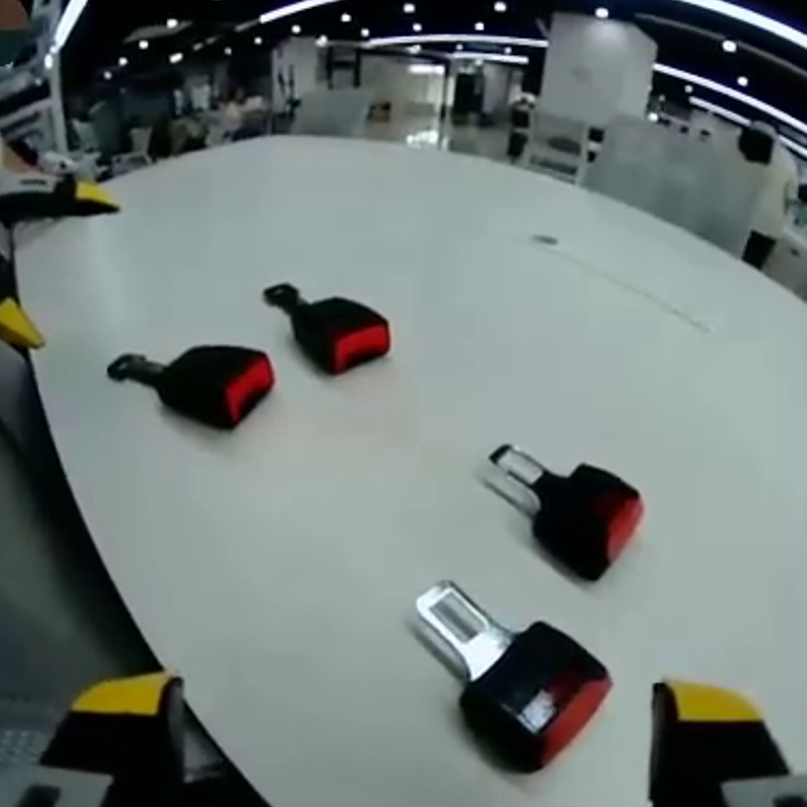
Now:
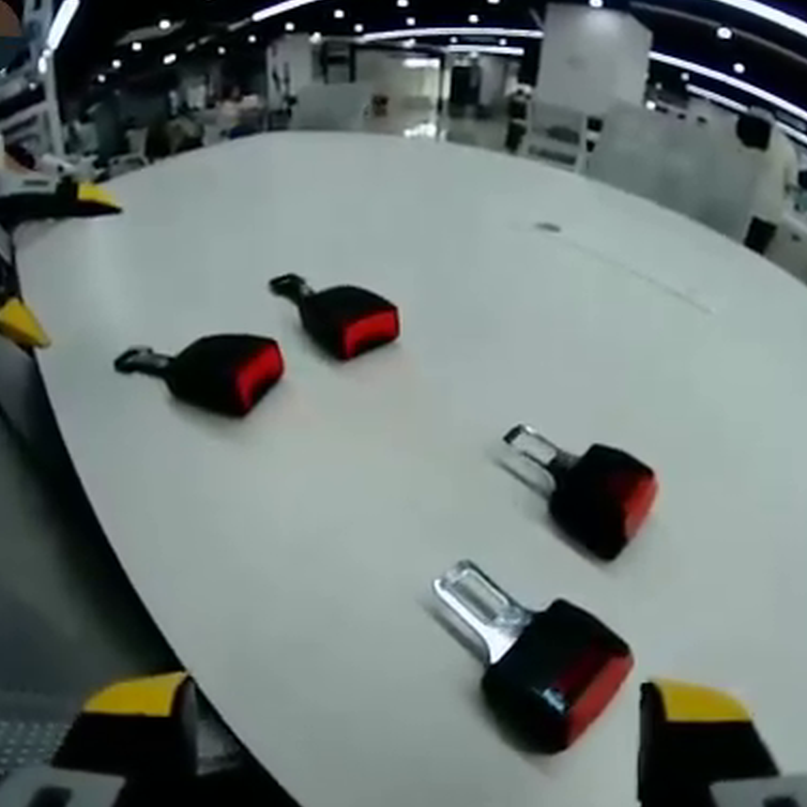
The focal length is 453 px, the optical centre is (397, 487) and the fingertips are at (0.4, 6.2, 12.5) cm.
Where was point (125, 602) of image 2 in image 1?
[113, 611]
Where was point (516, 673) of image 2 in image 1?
[493, 692]
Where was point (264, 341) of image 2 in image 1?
[255, 354]
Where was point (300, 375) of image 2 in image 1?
[291, 388]
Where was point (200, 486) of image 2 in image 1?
[189, 499]
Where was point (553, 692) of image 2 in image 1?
[529, 713]
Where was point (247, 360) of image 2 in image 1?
[237, 373]
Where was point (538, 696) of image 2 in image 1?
[514, 717]
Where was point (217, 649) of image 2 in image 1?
[203, 663]
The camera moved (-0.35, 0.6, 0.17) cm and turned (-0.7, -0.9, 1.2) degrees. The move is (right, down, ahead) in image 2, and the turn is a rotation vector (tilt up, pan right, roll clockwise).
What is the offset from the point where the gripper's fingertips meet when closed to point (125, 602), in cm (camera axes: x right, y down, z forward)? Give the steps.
Same point in image 1: (113, 611)
Lens distortion: too large to triangulate
Depth by eye ≈ 20.1 cm
Right of the camera ≈ -14.2 cm
Down from the camera ≈ 6.0 cm
From the fingertips = (right, down, depth) - fingertips = (-14.2, 6.0, 20.1) - (0.4, 6.2, 12.5) = (-14.6, -0.2, 7.6) cm
If I closed now, would that point be between the fingertips? no
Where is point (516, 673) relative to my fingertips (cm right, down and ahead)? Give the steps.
Same point in image 1: (493, 692)
Lens distortion: too large to triangulate
Depth by eye ≈ 15.3 cm
Right of the camera ≈ 4.4 cm
Down from the camera ≈ 6.8 cm
From the fingertips = (right, down, depth) - fingertips = (4.4, 6.8, 15.3) - (0.4, 6.2, 12.5) = (4.0, 0.6, 2.8) cm
If I closed now, would that point be between the fingertips? no
